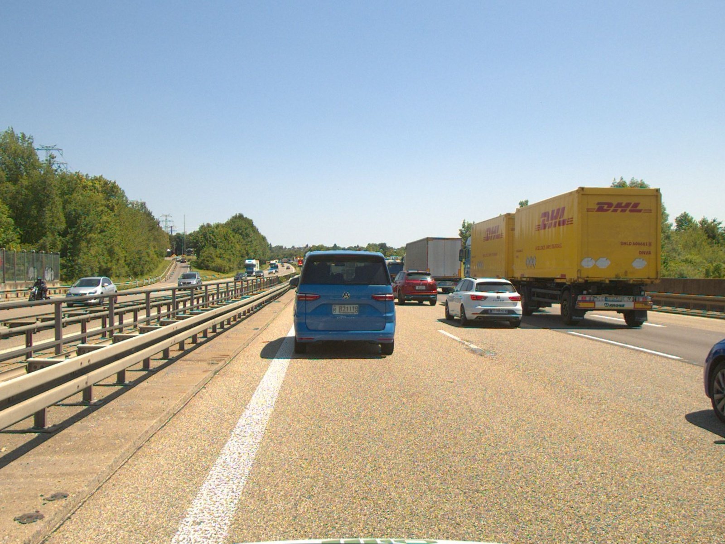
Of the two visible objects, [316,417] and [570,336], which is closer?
[316,417]

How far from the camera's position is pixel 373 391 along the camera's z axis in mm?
9270

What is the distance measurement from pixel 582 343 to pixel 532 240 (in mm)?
11003

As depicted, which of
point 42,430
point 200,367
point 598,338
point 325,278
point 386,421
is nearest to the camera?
point 42,430

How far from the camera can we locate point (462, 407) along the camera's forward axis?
8311mm

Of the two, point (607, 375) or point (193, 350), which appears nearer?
point (607, 375)

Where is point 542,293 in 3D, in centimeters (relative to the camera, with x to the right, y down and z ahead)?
(683, 76, 2796)

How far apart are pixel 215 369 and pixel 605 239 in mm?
14755

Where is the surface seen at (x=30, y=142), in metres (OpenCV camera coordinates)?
(-31.30, -11.63, 68.03)

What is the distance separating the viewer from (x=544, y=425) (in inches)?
293

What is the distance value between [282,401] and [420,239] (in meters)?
49.3

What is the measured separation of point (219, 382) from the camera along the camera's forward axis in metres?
9.82

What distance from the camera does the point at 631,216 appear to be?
22214mm

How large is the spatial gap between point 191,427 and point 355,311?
5.93 m

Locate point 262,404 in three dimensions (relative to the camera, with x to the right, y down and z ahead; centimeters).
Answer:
(-115, 145, 836)

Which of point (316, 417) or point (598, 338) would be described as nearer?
point (316, 417)

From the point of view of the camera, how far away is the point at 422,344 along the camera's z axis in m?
15.6

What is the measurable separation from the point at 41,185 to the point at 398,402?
65.0 meters

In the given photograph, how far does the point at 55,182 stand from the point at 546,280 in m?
53.5

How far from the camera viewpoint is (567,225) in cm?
2328

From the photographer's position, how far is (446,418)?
25.3 ft

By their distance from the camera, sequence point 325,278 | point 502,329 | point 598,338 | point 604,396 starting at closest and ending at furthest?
point 604,396, point 325,278, point 598,338, point 502,329

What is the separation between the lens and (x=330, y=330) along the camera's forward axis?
1274 centimetres
